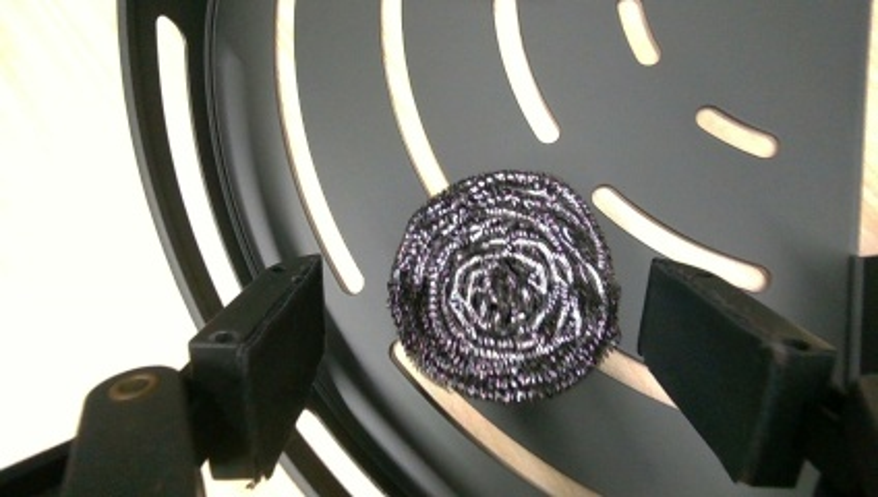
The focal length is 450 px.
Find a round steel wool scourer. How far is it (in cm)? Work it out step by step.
Location: (504, 286)
Edges: (504, 172), (504, 402)
Size in pixels = 402 - 172 = 230 px
Real size ≈ 5.5 cm
Distance = focal length × real size / size in pixels = 450 × 5.5 / 230 = 10.8 cm
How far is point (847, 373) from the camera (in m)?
0.124
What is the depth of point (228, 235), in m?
0.157
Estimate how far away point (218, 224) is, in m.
0.158
